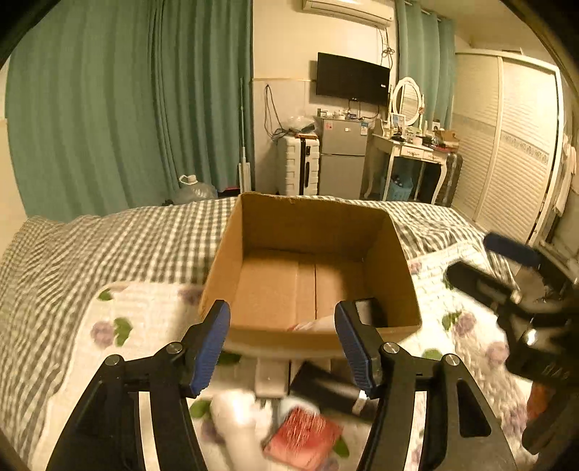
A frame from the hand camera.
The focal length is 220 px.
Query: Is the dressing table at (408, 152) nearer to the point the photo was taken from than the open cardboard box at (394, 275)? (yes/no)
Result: no
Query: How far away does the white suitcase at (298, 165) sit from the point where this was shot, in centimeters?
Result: 166.8 cm
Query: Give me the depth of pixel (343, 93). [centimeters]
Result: 163.4 cm
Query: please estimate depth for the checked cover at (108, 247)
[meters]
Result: 0.351 m
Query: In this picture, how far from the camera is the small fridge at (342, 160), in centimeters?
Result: 171.3 cm
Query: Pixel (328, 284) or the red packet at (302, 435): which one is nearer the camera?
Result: the red packet at (302, 435)
